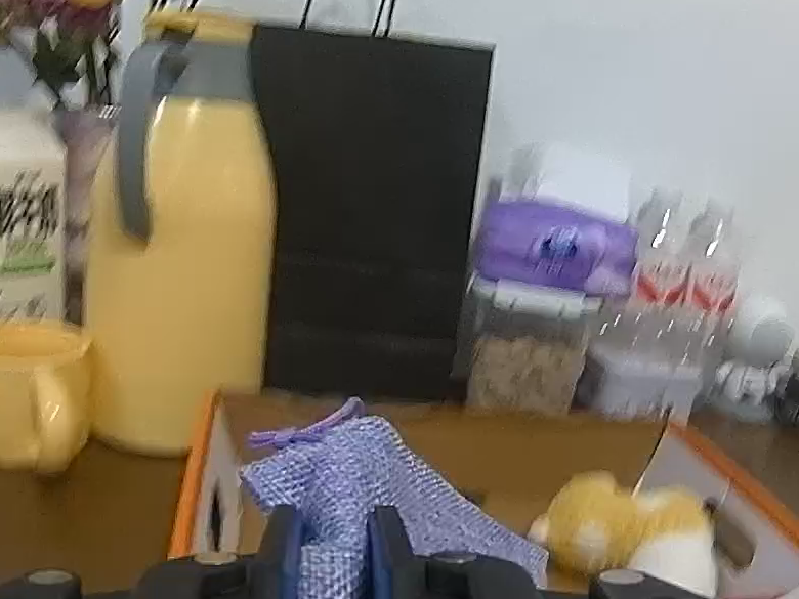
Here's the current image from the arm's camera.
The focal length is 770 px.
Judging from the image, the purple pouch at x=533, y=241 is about 13.8 cm long.
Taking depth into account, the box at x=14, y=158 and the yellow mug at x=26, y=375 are 19.9 cm apart.
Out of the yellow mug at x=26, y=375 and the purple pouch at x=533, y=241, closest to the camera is the yellow mug.
